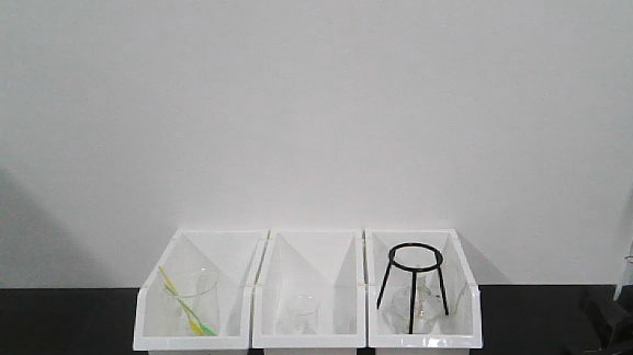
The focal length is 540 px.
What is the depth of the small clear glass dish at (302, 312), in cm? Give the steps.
Real span: about 5.0 cm
Edge pixels: (286, 312), (317, 312)
Span in pixels = 317 - 286 = 31 px
Distance from the camera = focal length * real span / span in pixels = 540 * 5.0 / 31 = 87.1 cm
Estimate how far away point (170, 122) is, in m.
0.838
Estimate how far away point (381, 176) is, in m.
0.879
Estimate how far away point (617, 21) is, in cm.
78.7
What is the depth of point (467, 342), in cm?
73.1
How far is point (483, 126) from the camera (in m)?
0.844
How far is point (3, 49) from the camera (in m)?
0.784
